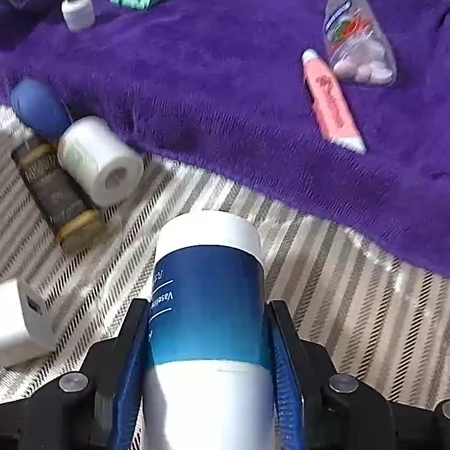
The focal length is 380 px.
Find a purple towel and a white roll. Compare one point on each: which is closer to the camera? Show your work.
Purple towel: at (195, 78), depth ~ 21.1 cm
White roll: at (106, 168), depth ~ 15.3 cm
Comparison: 15.3 < 21.1
Closer to the camera: white roll
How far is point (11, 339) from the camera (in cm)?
11.6
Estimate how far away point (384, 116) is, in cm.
18.7
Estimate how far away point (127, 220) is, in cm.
16.8
